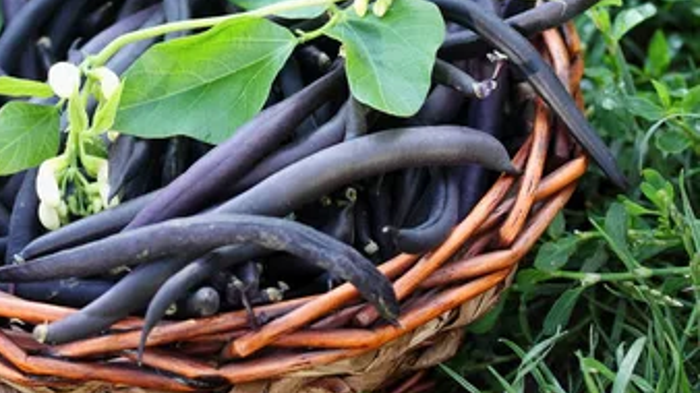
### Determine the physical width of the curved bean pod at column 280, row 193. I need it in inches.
0.4 in

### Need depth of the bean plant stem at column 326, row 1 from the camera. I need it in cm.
63.9 cm

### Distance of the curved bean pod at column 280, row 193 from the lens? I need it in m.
0.612 m

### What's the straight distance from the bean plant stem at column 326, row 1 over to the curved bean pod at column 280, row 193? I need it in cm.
6.1 cm

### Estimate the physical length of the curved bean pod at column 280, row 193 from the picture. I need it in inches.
5.7 in

